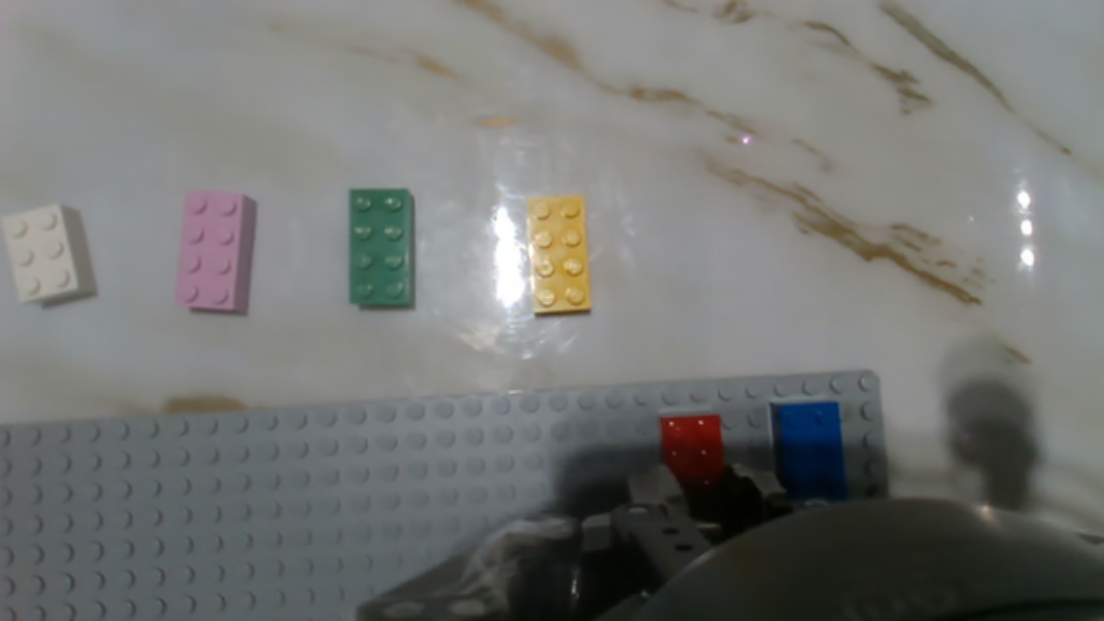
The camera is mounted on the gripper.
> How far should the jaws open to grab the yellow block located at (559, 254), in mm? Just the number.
16
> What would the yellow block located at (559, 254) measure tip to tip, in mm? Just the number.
32
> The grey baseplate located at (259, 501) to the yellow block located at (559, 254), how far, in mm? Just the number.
106
